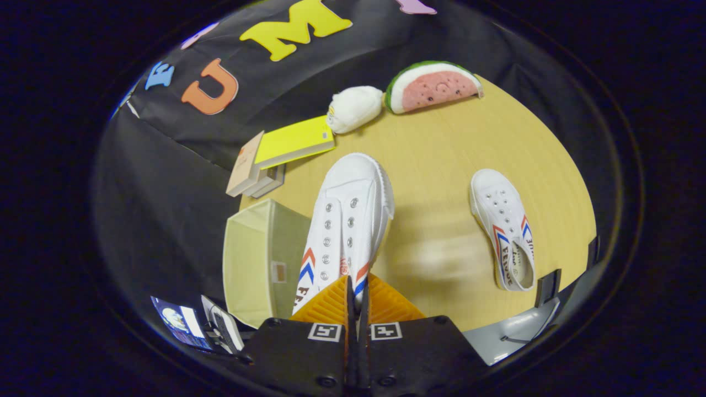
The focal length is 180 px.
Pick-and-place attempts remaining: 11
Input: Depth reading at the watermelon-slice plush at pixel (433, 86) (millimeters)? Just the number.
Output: 332
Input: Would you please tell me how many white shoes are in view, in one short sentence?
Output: There are two white shoes in view.
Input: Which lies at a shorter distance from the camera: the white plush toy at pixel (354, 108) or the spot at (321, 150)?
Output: white plush toy at pixel (354, 108)
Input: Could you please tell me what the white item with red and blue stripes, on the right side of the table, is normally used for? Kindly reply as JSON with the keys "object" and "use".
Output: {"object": "shoe", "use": "worn on the foot for walking and protection"}
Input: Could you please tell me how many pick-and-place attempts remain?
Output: 11 attempts remain.
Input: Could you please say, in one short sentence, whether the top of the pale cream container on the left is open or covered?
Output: The top of the cream container is open.
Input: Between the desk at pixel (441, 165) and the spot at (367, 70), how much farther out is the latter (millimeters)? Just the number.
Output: 144
